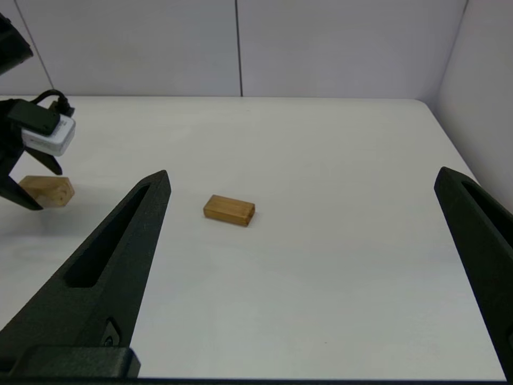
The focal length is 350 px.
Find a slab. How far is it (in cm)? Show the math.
Pixel: (229, 210)
Edge pixels: (204, 205), (252, 216)
Apparent size = √((252 - 204)² + (216 - 205)²) = 49 px
Actual size ≈ 5.9 cm
Depth = focal length · actual size / apparent size = 350 · 5.9 / 49 = 42.1 cm
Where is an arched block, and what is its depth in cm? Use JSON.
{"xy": [47, 190], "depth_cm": 41.0}
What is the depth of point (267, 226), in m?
0.40
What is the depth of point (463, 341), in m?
0.29
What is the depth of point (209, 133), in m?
0.57
